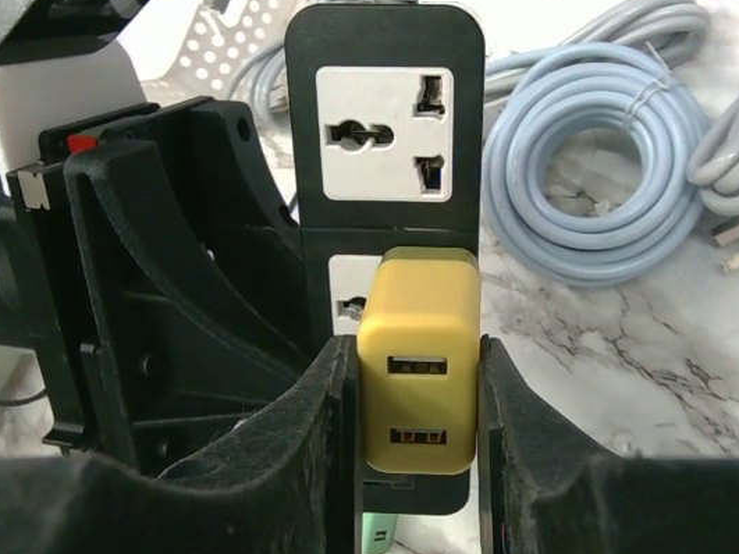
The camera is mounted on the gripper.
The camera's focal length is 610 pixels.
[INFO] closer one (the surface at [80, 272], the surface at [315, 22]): the surface at [315, 22]
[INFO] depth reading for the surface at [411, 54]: 142 mm
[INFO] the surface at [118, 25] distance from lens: 178 mm
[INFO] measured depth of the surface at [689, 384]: 267 mm
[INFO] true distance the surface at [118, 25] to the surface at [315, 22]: 67 mm
